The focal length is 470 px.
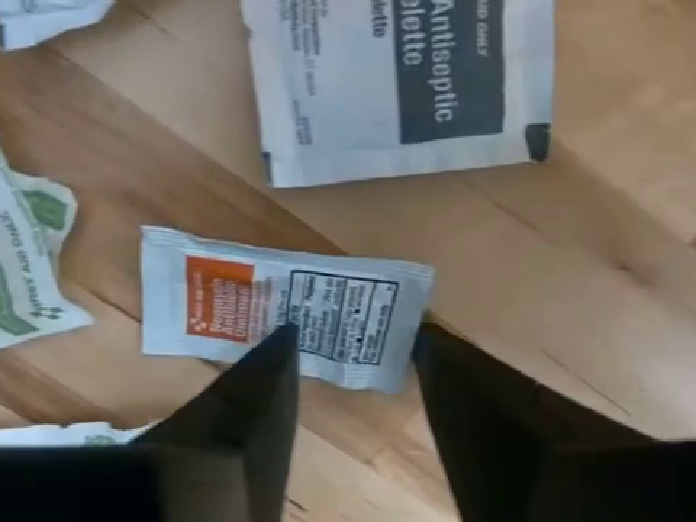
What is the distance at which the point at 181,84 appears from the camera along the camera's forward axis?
0.250 ft

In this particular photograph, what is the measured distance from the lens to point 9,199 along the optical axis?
7.9 centimetres

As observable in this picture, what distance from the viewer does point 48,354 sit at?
0.303 ft

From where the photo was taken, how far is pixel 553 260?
87mm

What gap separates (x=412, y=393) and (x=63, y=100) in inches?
3.36

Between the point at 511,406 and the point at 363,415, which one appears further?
the point at 363,415

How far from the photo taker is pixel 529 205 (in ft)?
0.28

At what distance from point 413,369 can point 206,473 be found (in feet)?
0.19

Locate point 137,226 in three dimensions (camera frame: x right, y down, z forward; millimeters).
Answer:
(-39, -6, 84)

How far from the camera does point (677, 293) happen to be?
90 mm

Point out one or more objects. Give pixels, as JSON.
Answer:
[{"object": "larger antiseptic packet", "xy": [399, 73]}, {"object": "orange label", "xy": [239, 303]}]

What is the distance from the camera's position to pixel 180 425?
0.198ft

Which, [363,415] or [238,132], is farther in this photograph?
[363,415]

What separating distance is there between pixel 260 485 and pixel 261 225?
0.04m

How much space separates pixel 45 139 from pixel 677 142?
10.7 centimetres

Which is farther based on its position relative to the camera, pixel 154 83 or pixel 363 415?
pixel 363 415

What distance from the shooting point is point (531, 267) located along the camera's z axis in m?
0.09

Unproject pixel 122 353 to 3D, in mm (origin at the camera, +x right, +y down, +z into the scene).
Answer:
(-46, 19, 93)
